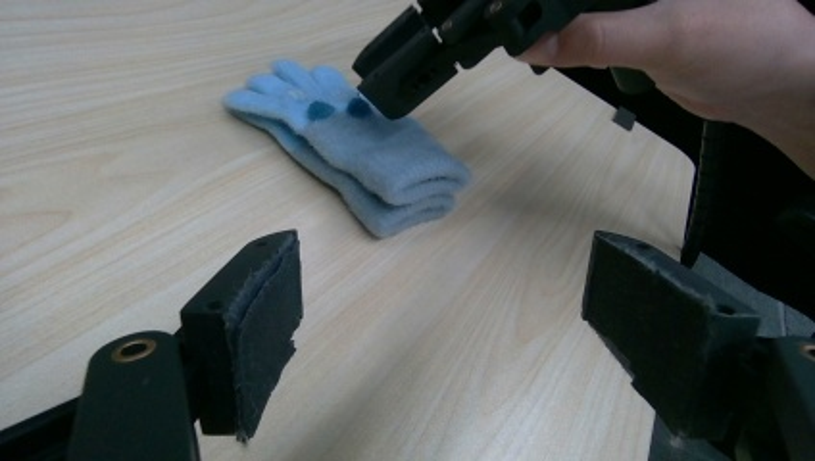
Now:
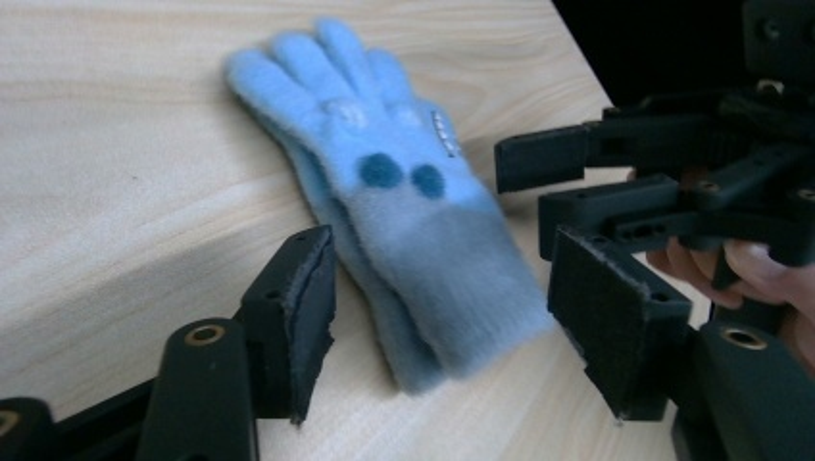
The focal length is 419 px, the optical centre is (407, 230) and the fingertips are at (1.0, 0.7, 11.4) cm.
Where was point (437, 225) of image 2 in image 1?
[367, 136]
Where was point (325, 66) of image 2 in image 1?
[279, 81]
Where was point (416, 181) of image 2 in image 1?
[350, 113]
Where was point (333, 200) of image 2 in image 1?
[297, 138]
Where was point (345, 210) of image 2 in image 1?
[305, 139]
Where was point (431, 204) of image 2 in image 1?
[362, 121]
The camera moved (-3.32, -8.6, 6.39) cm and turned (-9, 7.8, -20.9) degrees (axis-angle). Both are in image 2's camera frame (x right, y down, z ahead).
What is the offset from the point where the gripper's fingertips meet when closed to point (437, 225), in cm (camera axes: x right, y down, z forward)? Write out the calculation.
Match in image 1: (367, 136)
Lens distortion: small
Without the rotation = (367, 136) rotated by (9, -7.8, 20.9) degrees = (357, 43)
Shift in y = 43 - 225 = -182 px
Pixels from centre = 43 - 230 = -187 px
Depth = (focal length × move down - pixels from centre × move ahead) / shift = (419 × (-8.6) - (-187) × 6.39) / (-182) = (-3603.4 - (-1194.93)) / (-182) = -2408.47 / (-182) = 13.2 cm
Right of the camera = (x - centre x) × depth / focal length = (437 - 407) × 13.2 / 419 = 0.9 cm
Down from the camera = (y - centre y) × depth / focal length = (225 - 230) × 13.2 / 419 = -0.2 cm
Offset = (right, down, depth) - fingertips = (0.9, -0.2, 13.2) - (1.0, 0.7, 11.4) = (-0.1, -0.9, 1.8) cm
Between the fingers? no
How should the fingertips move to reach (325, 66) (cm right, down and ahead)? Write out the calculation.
Match in image 1: (279, 81)
Lens distortion: small
Without the rotation = (279, 81) rotated by (9, -7.8, 20.9) degrees = (285, -59)
Shift in y = -59 - 66 = -125 px
Pixels from centre = -59 - 230 = -289 px
Depth = (focal length × move down - pixels from centre × move ahead) / shift = (419 × (-8.6) - (-289) × 6.39) / (-125) = (-3603.4 - (-1846.71)) / (-125) = -1756.69 / (-125) = 14.1 cm
Right of the camera = (x - centre x) × depth / focal length = (325 - 407) × 14.1 / 419 = -2.8 cm
Down from the camera = (y - centre y) × depth / focal length = (66 - 230) × 14.1 / 419 = -5.5 cm
Offset = (right, down, depth) - fingertips = (-2.8, -5.5, 14.1) - (1.0, 0.7, 11.4) = (-3.8, -6.2, 2.7) cm
Between the fingers? no
